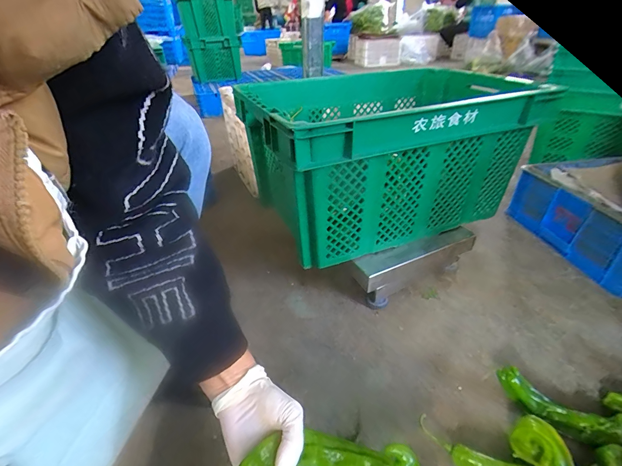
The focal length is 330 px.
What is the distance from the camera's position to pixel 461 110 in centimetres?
59.0

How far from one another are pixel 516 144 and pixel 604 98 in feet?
1.76

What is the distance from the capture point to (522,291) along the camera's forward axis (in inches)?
29.98

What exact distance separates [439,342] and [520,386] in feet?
0.51

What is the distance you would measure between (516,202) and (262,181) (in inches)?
30.76

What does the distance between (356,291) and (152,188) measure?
55.1 cm

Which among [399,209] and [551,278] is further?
[551,278]

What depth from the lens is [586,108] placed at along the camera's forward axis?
1.08 metres

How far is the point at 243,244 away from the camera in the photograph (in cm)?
94.6

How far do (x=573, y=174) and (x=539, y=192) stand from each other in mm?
85

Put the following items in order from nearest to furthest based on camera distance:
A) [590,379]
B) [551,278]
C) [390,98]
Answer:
[590,379]
[551,278]
[390,98]

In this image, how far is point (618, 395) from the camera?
508mm

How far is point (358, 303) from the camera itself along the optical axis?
0.74 m

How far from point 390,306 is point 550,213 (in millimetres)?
530

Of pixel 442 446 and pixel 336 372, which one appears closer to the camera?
pixel 442 446

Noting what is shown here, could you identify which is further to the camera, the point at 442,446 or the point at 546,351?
the point at 546,351

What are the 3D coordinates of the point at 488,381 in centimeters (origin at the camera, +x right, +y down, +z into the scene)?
(30.6, 25.6, 56.6)

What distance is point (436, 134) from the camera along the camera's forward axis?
1.973 ft

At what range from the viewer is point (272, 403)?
332 mm

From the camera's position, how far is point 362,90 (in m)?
0.96

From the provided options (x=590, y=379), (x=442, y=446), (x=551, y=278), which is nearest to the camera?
(x=442, y=446)

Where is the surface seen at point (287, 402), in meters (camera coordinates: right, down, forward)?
(-0.024, 0.173, 0.337)

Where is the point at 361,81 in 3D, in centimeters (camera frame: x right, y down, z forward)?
(14.8, -44.8, 97.1)
